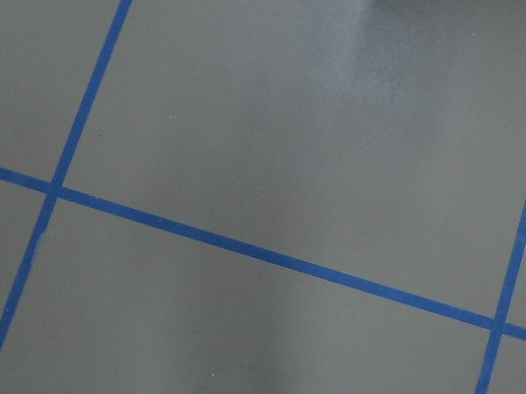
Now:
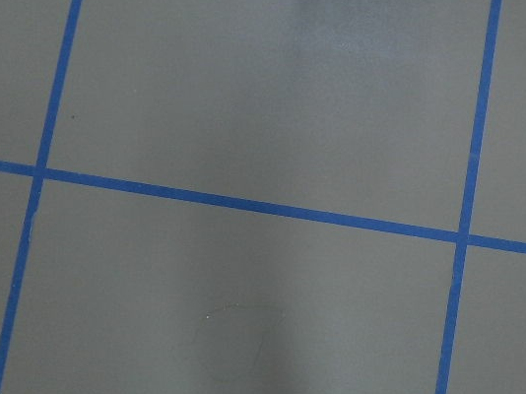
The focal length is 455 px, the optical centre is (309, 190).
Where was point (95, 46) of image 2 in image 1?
[133, 65]
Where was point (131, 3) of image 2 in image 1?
[178, 25]
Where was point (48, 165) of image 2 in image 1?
[64, 184]
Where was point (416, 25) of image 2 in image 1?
[476, 89]
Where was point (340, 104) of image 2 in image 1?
[384, 163]
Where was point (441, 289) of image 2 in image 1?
[468, 378]
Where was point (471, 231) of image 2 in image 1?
[508, 320]
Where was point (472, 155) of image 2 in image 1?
[519, 236]
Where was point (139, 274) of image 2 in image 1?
[143, 315]
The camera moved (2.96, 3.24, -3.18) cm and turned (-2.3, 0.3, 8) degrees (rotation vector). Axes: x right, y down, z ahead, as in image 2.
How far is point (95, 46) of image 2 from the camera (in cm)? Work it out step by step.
Same point in image 1: (133, 65)
Lens distortion: small
Without the rotation = (133, 65) rotated by (2.3, -0.3, -8) degrees = (111, 71)
Shift in y = 71 - 46 = 25 px
Pixels from centre = 71 - 190 = -119 px
Depth = (focal length * move down - pixels from centre * move ahead) / shift = (455 * 3.24 - (-119) * (-3.18)) / 25 = (1474.2 - 378.42) / 25 = 1095.78 / 25 = 43.8 cm
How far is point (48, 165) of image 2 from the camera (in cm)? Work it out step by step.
Same point in image 1: (64, 184)
Lens distortion: small
Without the rotation = (64, 184) rotated by (2.3, -0.3, -8) degrees = (61, 200)
Shift in y = 200 - 165 = 35 px
Pixels from centre = 200 - 190 = 10 px
Depth = (focal length * move down - pixels from centre * move ahead) / shift = (455 * 3.24 - 10 * (-3.18)) / 35 = (1474.2 - (-31.8)) / 35 = 1506 / 35 = 43.0 cm
